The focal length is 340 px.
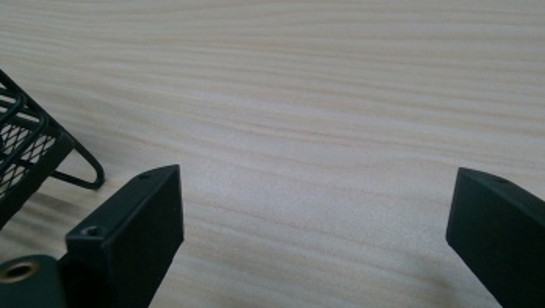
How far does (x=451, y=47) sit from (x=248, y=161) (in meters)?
0.115

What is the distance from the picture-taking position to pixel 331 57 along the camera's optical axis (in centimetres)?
17.4

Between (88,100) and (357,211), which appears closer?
(357,211)

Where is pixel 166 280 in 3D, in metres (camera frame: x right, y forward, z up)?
(-0.038, 0.122, -0.045)

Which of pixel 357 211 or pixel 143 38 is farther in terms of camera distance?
pixel 143 38

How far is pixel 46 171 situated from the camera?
0.427 ft

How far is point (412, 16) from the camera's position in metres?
0.184

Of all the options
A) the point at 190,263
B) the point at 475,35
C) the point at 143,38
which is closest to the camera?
the point at 190,263

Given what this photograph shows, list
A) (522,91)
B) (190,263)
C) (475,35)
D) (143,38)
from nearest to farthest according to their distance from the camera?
(190,263) → (522,91) → (475,35) → (143,38)

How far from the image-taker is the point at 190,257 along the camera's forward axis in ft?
0.410

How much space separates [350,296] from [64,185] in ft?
0.422

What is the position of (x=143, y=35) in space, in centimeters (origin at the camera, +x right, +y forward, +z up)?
(-7.9, 21.2, 7.3)

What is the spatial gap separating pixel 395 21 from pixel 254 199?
127 millimetres

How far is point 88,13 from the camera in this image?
239 millimetres

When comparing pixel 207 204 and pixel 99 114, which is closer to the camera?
pixel 207 204

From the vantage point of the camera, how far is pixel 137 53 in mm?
201

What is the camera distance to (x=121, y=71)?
0.633 ft

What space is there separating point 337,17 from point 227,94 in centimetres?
8.0

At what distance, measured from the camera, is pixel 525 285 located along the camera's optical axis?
65 millimetres

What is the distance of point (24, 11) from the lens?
25.4 centimetres

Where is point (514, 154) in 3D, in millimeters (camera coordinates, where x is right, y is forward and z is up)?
(93, 128, 0)

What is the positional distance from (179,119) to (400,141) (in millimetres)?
101
